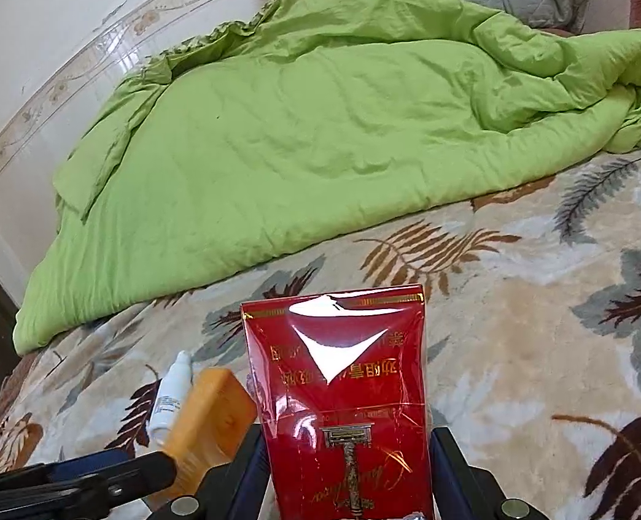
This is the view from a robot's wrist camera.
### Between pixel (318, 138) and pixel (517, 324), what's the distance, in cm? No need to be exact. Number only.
39

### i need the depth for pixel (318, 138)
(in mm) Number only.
513

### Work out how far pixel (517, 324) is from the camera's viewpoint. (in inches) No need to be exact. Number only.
9

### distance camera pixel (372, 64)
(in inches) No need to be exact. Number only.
21

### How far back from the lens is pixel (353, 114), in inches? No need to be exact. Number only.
20

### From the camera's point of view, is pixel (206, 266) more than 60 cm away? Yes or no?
no

